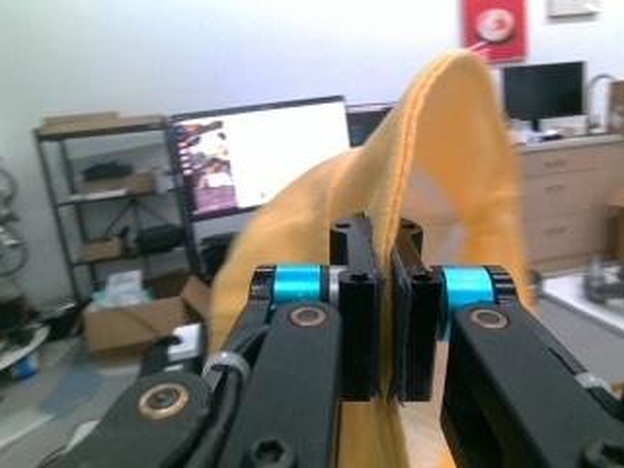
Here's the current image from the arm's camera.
From the lens, the hat at pixel 449,147 is about 0.20 m away.
The photo places point 609,275 at a depth of 2.22 m.
Of point 162,80 and point 468,59, the one nearer the lens is point 468,59.
The camera's distance to point 244,102 comes out to 2.77 m.
